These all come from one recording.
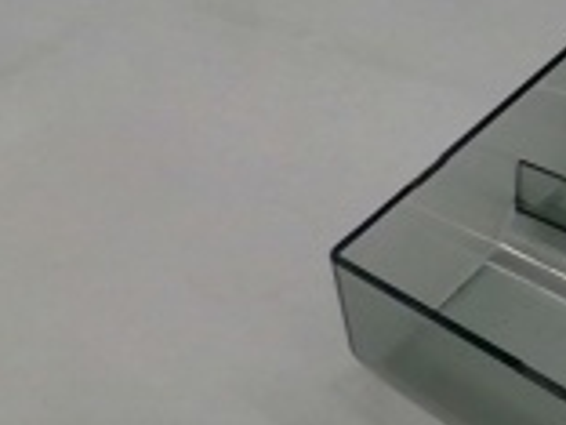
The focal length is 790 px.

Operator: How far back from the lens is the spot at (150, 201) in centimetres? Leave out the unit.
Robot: 24.8
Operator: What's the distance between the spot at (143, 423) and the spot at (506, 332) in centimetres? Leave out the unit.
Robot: 8.9
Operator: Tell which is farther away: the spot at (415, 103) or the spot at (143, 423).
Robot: spot at (415, 103)
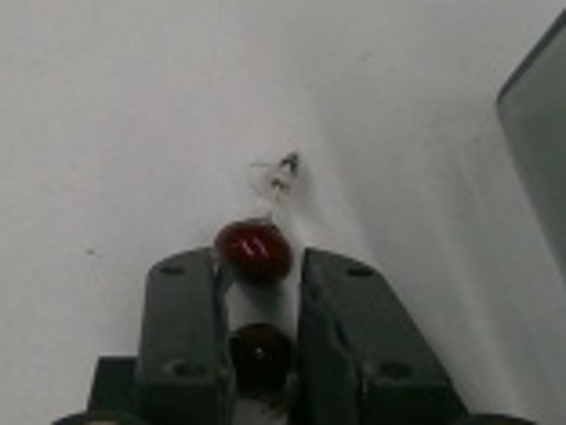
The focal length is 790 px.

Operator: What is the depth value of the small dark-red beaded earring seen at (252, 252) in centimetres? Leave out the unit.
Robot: 9.8
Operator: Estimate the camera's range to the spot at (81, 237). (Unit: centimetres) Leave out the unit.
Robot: 11.6
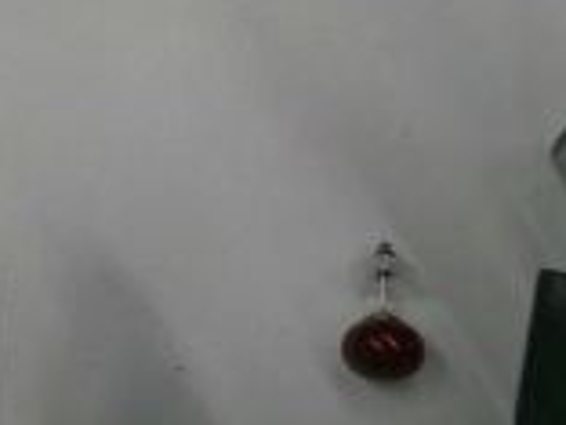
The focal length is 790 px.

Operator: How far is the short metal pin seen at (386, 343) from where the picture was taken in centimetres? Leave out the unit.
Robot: 11.1
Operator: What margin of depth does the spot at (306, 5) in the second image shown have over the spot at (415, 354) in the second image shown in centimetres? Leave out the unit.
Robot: 5.2
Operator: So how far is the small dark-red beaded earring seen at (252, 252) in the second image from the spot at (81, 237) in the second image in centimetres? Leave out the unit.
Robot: 3.1
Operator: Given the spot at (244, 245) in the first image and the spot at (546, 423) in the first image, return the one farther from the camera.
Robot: spot at (244, 245) in the first image
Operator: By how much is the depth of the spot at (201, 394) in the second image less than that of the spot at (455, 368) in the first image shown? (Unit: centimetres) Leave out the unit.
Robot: 8.1
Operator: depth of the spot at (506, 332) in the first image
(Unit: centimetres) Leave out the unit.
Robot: 19.1
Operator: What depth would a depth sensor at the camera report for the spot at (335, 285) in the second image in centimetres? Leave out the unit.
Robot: 8.8
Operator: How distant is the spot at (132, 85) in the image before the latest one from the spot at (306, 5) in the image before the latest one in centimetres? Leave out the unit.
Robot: 3.0
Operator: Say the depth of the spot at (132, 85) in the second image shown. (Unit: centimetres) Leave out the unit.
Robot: 12.2
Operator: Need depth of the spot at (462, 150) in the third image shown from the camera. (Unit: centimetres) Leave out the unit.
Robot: 12.8
